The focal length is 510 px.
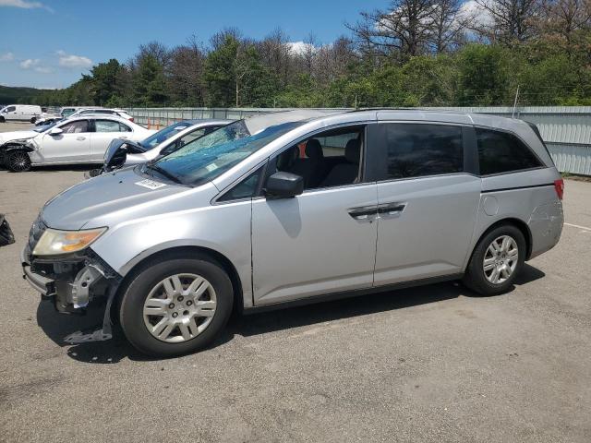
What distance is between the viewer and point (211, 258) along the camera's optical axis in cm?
364

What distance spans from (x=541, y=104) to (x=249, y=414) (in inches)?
707

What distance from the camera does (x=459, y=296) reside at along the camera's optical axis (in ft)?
16.5

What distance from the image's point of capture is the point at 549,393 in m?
3.34

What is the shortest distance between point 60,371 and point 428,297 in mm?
3286

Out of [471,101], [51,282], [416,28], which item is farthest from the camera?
[416,28]

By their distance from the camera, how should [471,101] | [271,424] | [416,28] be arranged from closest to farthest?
[271,424], [471,101], [416,28]

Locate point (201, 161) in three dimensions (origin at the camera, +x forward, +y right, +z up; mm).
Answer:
(4223, -775, 492)

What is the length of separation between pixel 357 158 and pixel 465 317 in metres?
1.71

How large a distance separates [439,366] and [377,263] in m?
0.98

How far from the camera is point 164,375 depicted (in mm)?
3406

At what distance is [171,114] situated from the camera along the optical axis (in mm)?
39188

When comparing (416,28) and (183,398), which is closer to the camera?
(183,398)

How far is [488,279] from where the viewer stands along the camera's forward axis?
4.92m

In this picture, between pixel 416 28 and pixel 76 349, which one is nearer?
pixel 76 349

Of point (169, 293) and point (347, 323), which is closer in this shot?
point (169, 293)

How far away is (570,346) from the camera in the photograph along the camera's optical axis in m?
4.01

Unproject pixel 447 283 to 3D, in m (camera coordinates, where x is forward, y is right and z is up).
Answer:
(5.40, 1.61, -0.66)

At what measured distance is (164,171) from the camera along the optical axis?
4359mm

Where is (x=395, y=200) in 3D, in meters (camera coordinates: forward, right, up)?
(4.22, 0.83, 0.17)

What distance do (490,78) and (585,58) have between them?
5269 mm

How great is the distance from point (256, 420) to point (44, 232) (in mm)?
1998

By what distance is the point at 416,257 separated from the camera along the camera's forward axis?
4.43 metres
